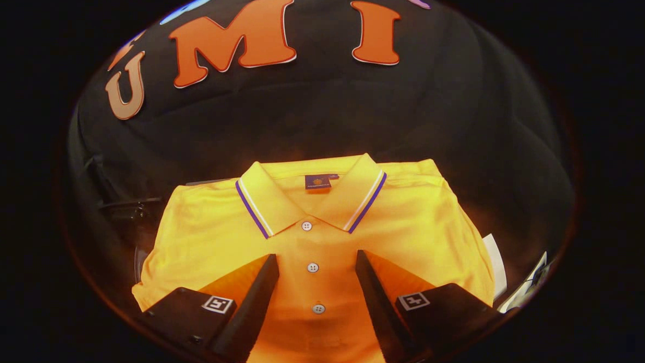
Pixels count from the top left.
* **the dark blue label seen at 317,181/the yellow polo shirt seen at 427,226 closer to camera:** The yellow polo shirt
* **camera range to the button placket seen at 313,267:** 0.153 meters
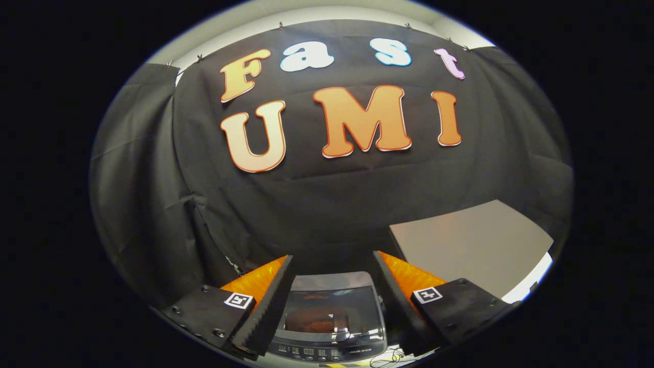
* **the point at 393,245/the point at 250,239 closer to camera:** The point at 393,245
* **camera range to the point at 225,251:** 0.861 meters
